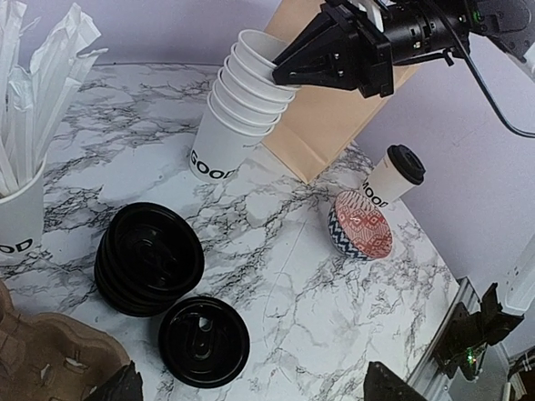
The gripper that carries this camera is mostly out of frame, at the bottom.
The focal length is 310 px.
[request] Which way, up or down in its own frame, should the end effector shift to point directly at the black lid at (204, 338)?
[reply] It's down.
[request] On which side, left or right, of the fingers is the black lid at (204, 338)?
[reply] Easy: left.
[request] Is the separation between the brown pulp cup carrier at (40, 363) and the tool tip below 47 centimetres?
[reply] yes
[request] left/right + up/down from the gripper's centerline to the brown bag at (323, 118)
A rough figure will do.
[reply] You'd go 11 centimetres right and 5 centimetres up.
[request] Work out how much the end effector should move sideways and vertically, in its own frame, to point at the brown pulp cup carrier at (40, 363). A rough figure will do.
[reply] Move 18 centimetres left and 11 centimetres down.
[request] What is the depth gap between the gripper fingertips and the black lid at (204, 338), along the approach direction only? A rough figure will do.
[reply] 15 centimetres from the fingertips.
